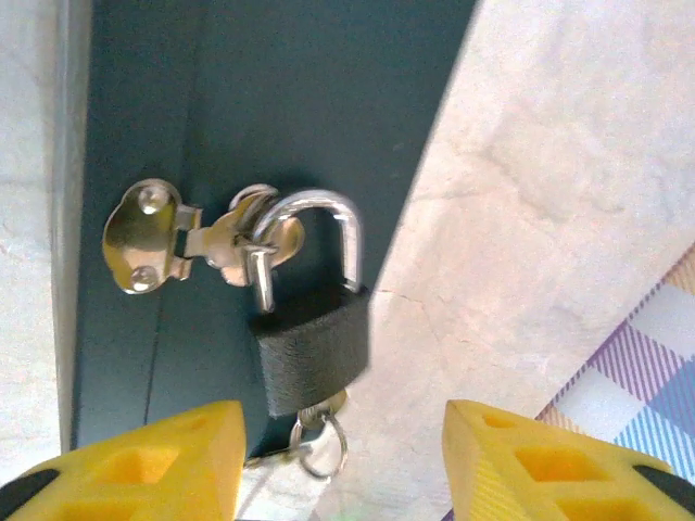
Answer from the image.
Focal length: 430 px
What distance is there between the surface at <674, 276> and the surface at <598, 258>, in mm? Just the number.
296
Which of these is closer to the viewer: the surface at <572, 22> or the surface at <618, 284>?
surface at <572, 22>
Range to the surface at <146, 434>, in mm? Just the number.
74
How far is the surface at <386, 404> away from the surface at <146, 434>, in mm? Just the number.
348
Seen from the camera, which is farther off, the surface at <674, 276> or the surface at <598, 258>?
surface at <674, 276>
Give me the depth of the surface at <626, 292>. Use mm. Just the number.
568
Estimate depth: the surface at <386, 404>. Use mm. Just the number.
398
